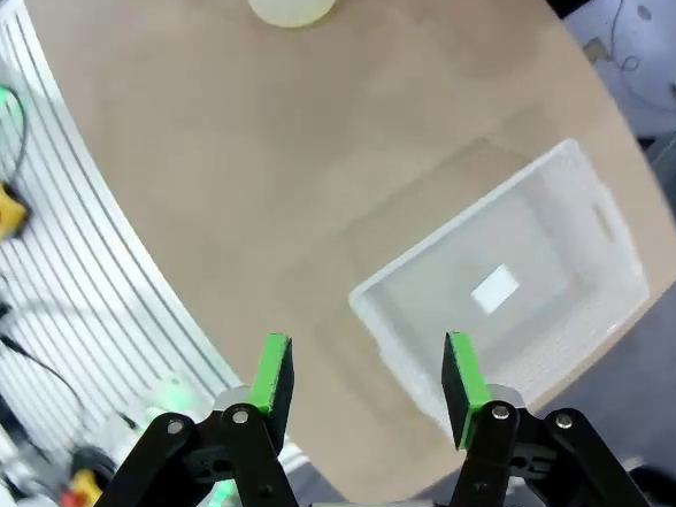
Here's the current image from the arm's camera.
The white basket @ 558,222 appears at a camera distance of 456 mm.
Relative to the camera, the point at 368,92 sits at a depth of 446 mm.
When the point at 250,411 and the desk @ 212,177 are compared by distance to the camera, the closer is the point at 250,411.
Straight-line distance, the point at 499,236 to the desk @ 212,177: 332 mm.
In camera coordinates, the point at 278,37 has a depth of 440 mm.
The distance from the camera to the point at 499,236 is 456 mm.
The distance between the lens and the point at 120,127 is 443 mm.
